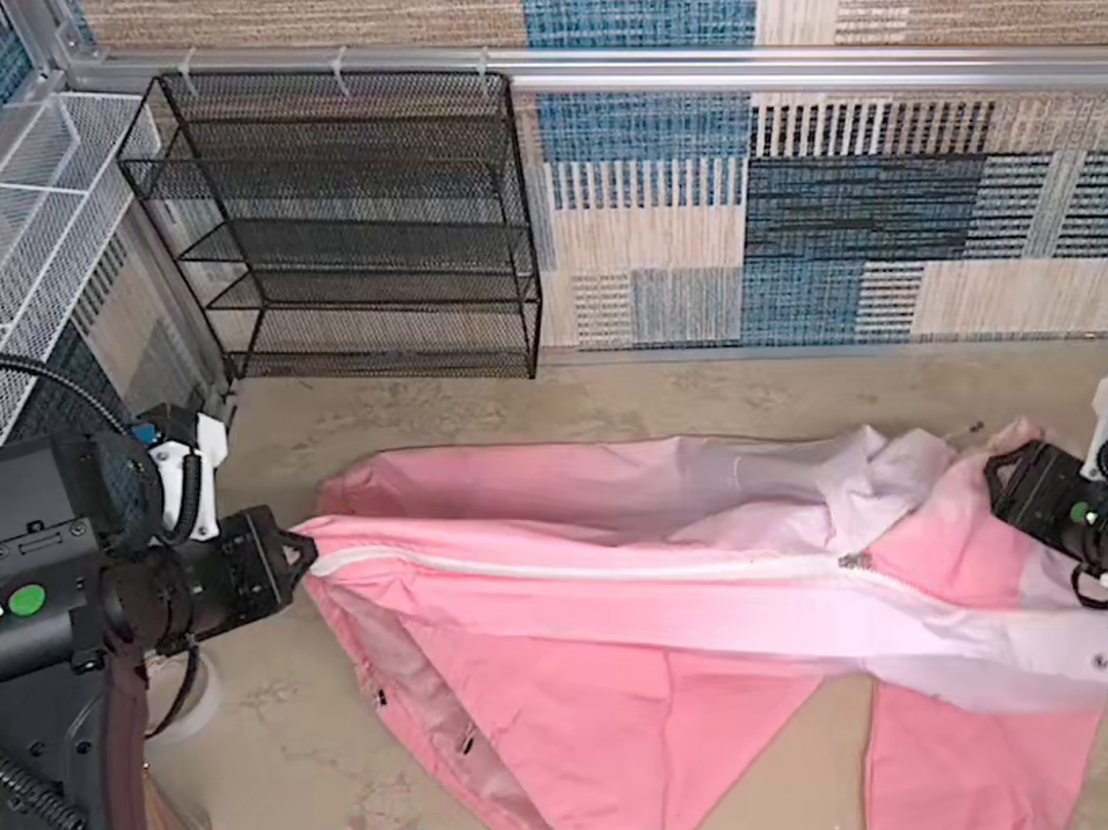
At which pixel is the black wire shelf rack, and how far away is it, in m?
(329, 225), 1.119 m
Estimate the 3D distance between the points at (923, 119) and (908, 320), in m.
0.271
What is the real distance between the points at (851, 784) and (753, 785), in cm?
8.4
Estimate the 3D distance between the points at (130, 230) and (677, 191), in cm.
57.2
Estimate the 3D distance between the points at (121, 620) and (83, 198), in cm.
48.8
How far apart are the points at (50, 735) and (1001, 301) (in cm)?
106.2
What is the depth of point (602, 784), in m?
0.871
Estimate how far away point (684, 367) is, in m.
1.215
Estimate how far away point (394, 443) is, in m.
1.167
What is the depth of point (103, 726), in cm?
45.3
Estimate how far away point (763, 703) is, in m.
0.939
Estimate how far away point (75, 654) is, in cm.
46.1
